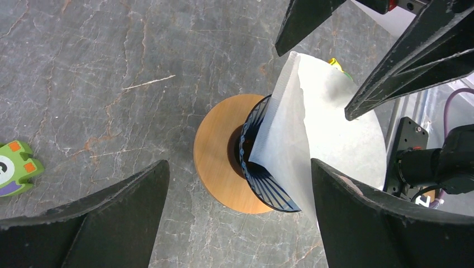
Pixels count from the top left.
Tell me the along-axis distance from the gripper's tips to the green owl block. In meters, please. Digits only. 0.045
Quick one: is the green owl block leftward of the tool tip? yes
